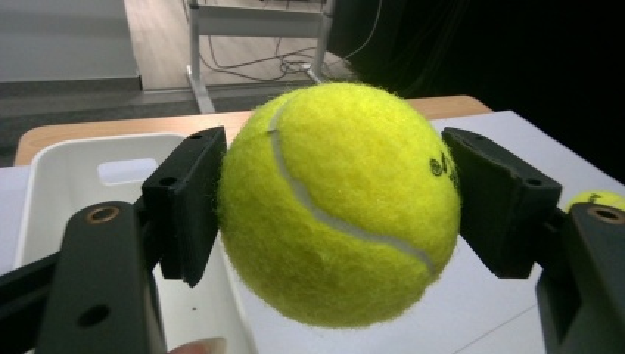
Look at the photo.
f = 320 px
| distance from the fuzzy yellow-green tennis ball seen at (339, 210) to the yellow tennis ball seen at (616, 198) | 456 millimetres |
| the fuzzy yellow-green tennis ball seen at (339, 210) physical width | 54 millimetres |
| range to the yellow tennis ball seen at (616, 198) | 361 millimetres |
